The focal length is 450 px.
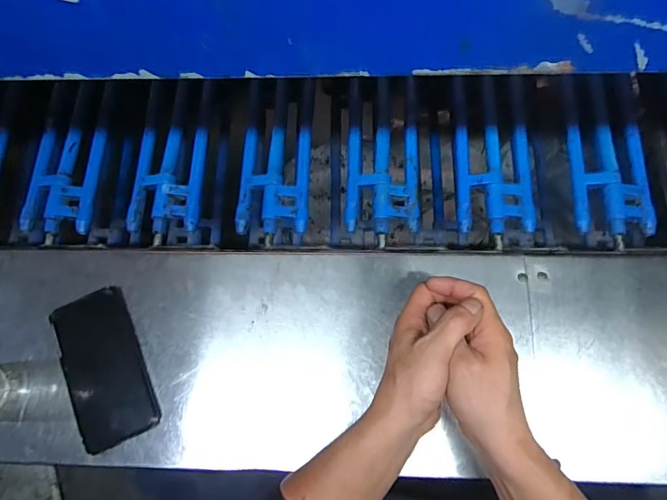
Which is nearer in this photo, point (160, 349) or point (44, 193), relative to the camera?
point (160, 349)

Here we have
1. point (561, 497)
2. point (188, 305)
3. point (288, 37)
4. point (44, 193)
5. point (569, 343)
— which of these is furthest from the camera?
point (44, 193)

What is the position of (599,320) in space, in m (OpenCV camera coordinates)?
(0.286, 0.076, 0.474)

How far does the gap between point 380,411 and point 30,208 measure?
56.9cm

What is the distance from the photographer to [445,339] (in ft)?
1.102

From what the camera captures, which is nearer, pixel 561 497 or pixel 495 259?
pixel 561 497

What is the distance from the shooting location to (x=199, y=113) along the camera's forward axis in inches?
25.65

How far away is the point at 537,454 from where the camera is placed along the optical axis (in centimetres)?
32.5

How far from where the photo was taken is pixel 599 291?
484mm

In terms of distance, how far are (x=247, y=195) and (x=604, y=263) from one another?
0.439 meters

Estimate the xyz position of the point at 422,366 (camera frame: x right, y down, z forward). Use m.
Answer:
(0.066, 0.087, 0.334)

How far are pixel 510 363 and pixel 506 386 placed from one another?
0.019 metres

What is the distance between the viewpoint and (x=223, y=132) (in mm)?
837

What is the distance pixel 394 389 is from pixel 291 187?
326mm

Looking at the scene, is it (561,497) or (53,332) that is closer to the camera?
(561,497)

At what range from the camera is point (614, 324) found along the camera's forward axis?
0.471 m

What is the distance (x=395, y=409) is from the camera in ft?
1.107

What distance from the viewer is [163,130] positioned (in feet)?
2.113

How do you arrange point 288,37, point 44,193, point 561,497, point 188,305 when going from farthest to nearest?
point 44,193, point 188,305, point 561,497, point 288,37

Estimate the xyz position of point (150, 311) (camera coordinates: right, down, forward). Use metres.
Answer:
(-0.211, 0.071, 0.527)

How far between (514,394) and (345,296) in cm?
21.8

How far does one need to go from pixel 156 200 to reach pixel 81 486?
3.416ft

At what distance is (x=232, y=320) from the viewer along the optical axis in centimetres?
50.7
